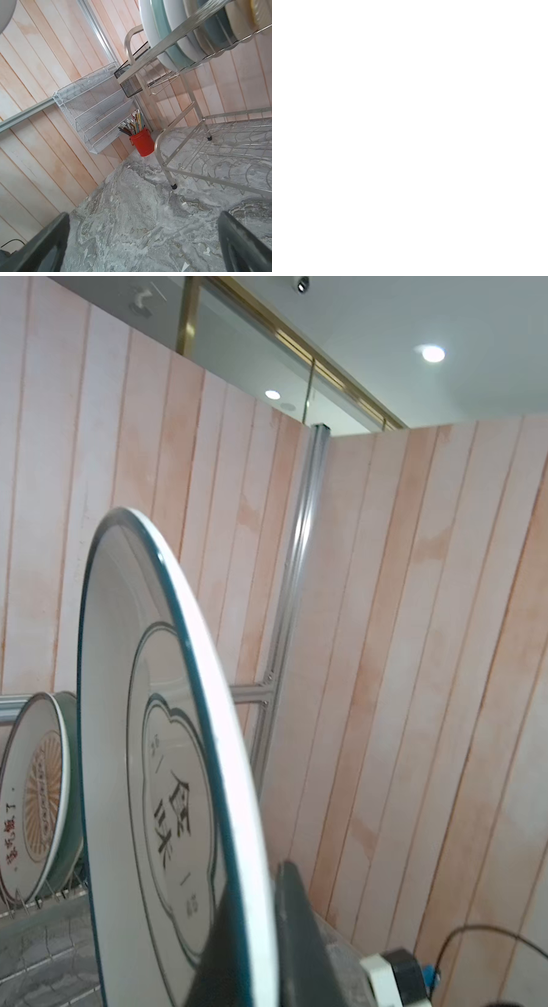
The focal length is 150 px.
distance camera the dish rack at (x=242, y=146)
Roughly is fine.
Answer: 44 cm
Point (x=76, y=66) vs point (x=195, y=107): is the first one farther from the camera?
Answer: Yes
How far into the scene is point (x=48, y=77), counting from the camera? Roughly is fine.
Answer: 73 cm
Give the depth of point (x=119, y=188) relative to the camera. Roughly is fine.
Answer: 62 cm
